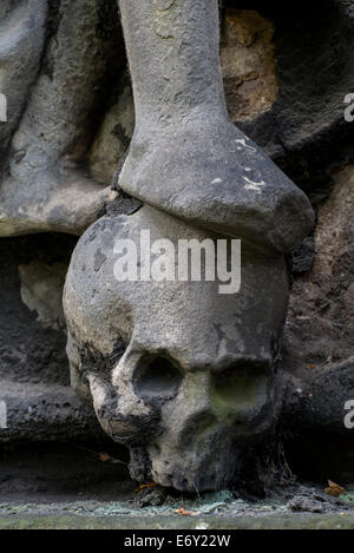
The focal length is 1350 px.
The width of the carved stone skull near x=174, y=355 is 6.2 in.
